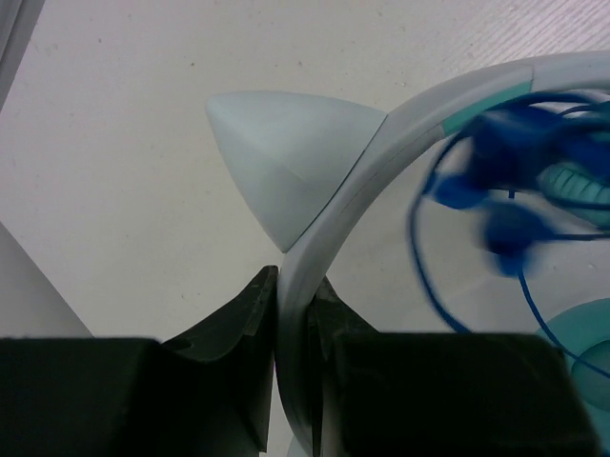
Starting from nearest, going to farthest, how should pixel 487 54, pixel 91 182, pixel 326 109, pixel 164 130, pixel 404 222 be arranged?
1. pixel 326 109
2. pixel 487 54
3. pixel 404 222
4. pixel 164 130
5. pixel 91 182

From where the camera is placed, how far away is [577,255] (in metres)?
0.253

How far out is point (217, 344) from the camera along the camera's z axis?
76mm

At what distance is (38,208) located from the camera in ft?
1.498

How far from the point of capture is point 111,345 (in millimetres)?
34

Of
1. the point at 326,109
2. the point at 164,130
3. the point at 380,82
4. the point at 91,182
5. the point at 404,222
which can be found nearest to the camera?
the point at 326,109

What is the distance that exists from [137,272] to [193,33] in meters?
0.259

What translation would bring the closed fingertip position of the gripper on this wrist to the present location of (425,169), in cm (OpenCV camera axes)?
(9.2, -6.3, 12.4)

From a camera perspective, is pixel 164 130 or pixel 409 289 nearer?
pixel 409 289

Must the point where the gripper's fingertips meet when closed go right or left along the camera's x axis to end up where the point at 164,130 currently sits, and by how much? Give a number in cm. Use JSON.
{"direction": "left", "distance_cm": 13.0}

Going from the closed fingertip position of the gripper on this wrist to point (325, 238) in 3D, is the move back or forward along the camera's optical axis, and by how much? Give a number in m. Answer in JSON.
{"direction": "back", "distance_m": 0.050}

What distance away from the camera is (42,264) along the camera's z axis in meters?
0.487

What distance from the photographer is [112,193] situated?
401 millimetres

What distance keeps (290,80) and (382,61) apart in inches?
2.88

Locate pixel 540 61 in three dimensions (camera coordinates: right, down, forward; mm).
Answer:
(55, -40, 86)

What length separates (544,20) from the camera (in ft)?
0.731

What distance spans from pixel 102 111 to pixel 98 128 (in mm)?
18

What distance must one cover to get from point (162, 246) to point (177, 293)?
5.5cm

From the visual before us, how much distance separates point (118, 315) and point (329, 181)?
1.472 ft

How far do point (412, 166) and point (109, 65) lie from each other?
0.986 ft

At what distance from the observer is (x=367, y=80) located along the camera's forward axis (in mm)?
271

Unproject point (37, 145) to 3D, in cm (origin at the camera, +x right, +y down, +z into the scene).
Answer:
(-31.1, -10.2, 42.4)

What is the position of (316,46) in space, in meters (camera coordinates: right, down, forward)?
(0.007, -0.141, 0.277)

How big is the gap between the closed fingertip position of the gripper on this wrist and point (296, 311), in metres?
0.045

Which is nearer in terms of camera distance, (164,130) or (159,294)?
(164,130)

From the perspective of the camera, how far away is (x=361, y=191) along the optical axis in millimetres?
95

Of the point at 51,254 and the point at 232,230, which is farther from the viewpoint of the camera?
the point at 51,254
